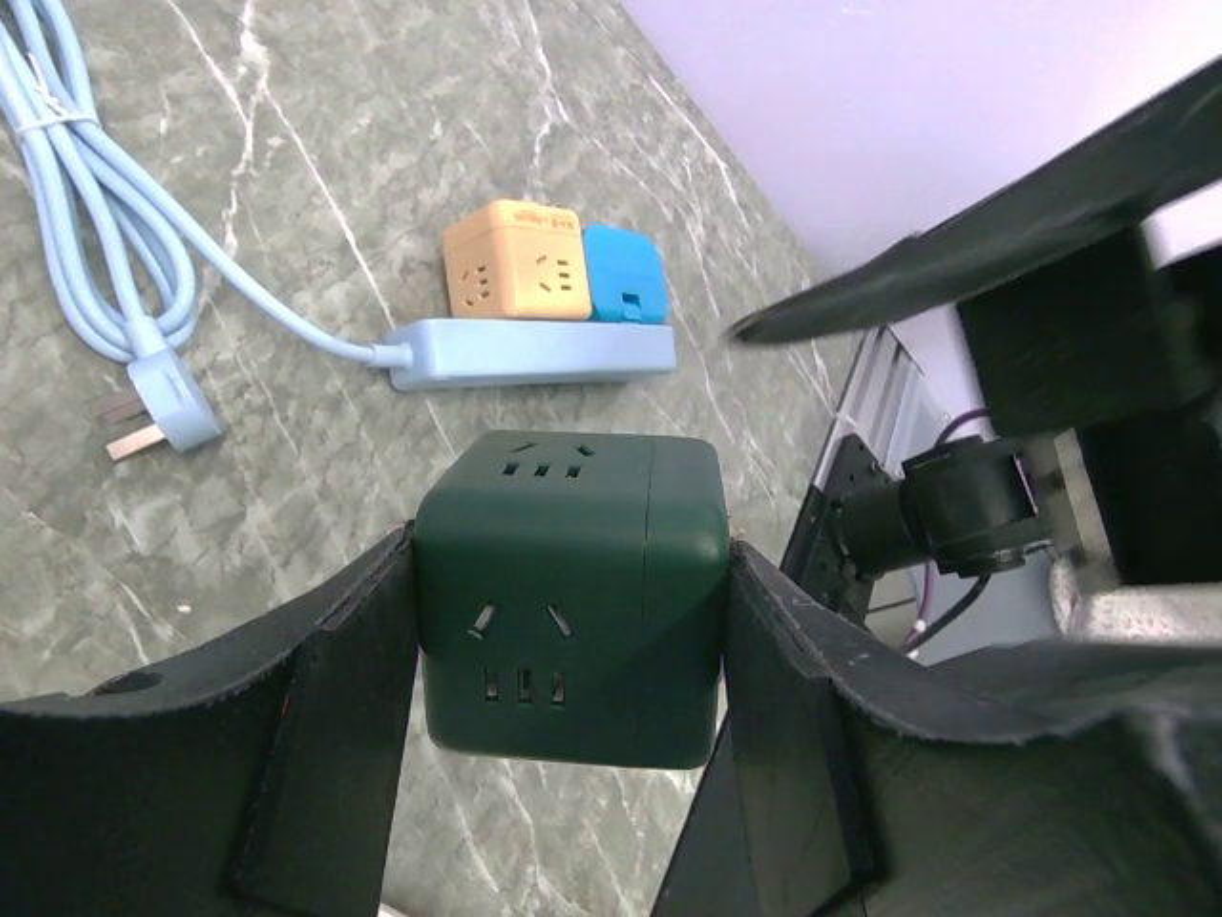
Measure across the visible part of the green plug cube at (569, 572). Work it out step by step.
Actual span ≈ 6.7 cm
Edges: (558, 760), (578, 434)
Apparent span = √((578 − 558)² + (760 − 434)²) = 327 px
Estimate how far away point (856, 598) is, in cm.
54.9
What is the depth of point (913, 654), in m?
0.58
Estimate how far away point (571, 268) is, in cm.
38.4
